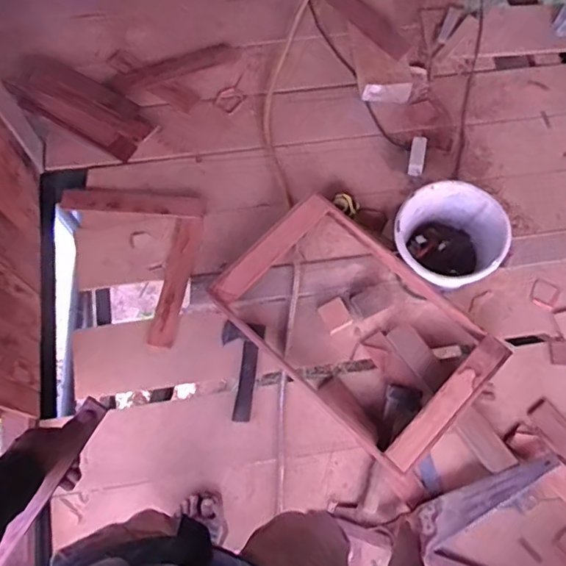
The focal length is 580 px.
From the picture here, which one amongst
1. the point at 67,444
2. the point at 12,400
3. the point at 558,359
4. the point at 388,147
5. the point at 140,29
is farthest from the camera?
the point at 140,29

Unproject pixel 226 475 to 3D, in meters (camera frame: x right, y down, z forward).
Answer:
(-0.147, 0.504, 1.510)

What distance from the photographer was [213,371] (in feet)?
5.231

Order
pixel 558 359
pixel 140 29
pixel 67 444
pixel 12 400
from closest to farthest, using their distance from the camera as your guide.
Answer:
pixel 67 444, pixel 12 400, pixel 558 359, pixel 140 29

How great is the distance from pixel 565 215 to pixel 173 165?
1.207 m

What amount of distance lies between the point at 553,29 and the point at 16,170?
1803mm

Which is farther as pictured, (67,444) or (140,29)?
(140,29)

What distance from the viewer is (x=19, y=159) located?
160.8 cm

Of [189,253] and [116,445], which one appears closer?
[116,445]

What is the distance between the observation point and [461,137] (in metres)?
1.828

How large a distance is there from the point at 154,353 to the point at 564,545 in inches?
46.08

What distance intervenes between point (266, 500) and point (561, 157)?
1373 mm

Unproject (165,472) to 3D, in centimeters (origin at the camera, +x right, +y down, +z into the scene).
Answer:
(-30.9, 49.8, 152.2)

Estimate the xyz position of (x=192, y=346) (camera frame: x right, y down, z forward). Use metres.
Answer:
(-0.253, 0.178, 1.614)

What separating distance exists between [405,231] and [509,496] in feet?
2.415

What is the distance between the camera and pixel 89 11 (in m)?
2.000

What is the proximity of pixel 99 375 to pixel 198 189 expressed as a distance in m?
0.622

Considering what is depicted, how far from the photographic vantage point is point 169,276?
168.7 centimetres

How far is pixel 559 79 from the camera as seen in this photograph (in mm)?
1947

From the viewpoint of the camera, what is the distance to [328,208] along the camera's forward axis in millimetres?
1660

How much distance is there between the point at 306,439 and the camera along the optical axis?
152.6 centimetres

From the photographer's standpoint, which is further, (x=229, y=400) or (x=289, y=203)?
(x=289, y=203)

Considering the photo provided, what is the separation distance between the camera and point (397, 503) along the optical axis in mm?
1453
